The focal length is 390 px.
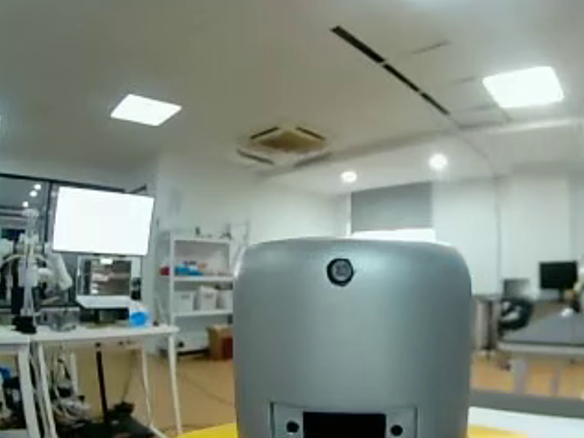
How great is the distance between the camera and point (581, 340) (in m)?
1.198

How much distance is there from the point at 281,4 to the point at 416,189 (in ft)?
12.343

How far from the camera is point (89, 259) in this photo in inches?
79.38

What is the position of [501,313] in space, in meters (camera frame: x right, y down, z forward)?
(2.489, 1.108, 4.102)

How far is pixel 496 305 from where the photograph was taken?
435.7 centimetres

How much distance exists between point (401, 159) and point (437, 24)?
2.676m

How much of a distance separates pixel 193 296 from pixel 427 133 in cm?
341.7

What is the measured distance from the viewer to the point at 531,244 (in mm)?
4361

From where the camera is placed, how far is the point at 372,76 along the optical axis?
10.071ft

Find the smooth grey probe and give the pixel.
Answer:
[352,413]

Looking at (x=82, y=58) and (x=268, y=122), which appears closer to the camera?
(x=82, y=58)

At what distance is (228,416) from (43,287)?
1755mm

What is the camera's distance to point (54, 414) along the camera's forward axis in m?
1.962

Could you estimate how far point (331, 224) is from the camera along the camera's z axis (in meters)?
6.229

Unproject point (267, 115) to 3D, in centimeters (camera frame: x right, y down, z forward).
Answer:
(-27.8, -106.5, 395.0)

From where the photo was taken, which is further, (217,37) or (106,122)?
(106,122)

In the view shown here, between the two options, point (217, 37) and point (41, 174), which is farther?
point (41, 174)

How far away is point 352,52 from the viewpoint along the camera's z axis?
2739 millimetres
